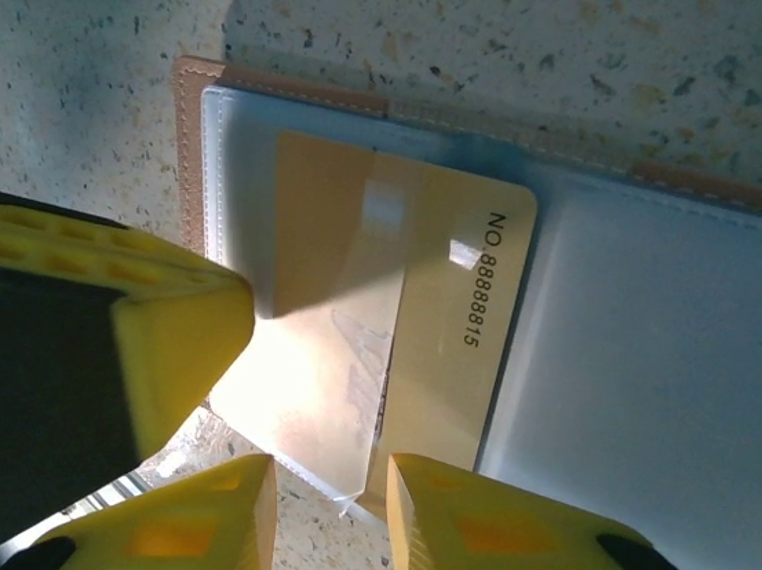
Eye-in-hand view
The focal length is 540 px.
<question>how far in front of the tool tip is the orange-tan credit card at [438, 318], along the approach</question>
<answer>Around 1.0 inches to go.</answer>
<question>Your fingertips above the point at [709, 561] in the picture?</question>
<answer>Yes.</answer>
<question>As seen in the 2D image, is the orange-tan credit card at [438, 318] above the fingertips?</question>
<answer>Yes.</answer>
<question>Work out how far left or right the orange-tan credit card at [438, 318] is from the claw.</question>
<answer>It's 0.8 inches to the right.</answer>
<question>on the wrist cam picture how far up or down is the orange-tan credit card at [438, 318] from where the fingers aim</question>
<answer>Estimate: 0.7 inches up.</answer>
